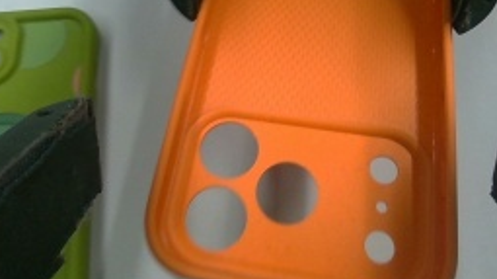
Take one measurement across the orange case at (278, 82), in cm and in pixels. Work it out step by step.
Actual size ~ 7.7 cm
Endpoints: (182, 82), (451, 82)
Apparent size = 451 - 182 = 269 px
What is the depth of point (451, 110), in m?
0.116
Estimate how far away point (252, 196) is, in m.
0.118
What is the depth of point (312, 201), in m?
0.119
